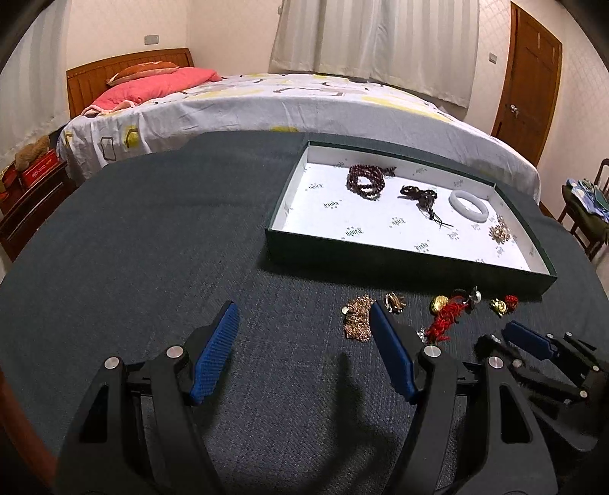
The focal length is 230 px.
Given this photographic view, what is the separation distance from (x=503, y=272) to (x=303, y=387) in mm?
193

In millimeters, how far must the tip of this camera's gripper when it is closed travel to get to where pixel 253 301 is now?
51

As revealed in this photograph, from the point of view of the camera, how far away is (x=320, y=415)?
110 millimetres

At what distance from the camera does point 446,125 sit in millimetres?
463

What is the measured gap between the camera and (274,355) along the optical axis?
137 mm

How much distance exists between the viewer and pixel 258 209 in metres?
0.245

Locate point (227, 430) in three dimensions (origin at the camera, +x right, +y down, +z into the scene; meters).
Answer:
(-0.044, 0.106, 0.098)

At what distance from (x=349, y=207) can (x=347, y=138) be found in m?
0.316

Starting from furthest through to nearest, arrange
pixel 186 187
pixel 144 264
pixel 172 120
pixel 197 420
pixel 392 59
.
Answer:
pixel 392 59
pixel 172 120
pixel 186 187
pixel 144 264
pixel 197 420

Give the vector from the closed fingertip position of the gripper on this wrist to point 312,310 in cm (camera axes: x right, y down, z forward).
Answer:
(0.6, 1.1, 3.2)

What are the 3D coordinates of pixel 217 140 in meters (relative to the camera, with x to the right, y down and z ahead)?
(-0.197, -0.236, 0.464)

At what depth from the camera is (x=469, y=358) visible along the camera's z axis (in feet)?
0.430

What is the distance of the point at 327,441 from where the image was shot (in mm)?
98

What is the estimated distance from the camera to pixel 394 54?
1229 millimetres

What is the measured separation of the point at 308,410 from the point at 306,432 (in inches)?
0.56

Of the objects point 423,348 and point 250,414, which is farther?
point 250,414

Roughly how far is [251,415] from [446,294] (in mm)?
177

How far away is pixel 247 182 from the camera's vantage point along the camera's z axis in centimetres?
28.4

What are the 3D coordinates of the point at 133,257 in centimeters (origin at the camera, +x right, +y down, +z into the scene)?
(-16.7, 1.2, 18.4)

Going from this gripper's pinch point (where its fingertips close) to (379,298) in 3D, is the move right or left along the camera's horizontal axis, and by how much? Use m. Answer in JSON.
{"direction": "right", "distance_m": 0.058}

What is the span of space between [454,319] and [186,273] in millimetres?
225

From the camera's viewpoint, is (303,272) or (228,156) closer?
(303,272)

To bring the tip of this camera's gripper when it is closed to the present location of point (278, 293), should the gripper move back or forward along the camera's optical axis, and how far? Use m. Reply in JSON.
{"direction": "forward", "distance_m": 0.041}

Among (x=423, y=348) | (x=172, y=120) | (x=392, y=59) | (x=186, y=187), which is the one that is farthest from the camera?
(x=392, y=59)

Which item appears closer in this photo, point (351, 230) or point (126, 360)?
point (126, 360)

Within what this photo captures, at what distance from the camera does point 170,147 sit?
590 millimetres

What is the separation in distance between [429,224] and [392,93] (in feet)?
3.791
